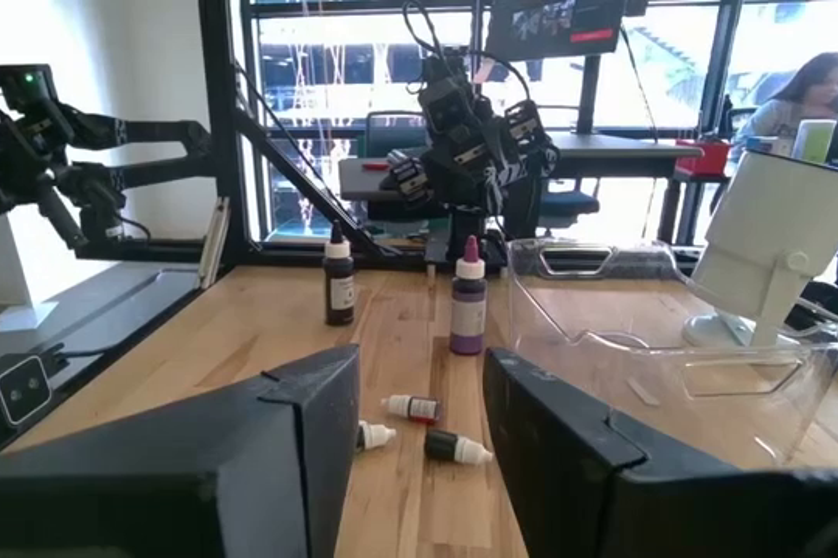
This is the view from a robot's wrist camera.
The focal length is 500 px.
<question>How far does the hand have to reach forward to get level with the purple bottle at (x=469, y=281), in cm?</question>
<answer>37.0</answer>
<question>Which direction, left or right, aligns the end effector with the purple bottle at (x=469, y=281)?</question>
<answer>right</answer>
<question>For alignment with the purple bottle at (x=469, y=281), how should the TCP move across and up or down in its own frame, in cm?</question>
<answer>right: 7.6 and down: 11.8</answer>
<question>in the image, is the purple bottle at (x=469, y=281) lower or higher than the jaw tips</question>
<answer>higher</answer>
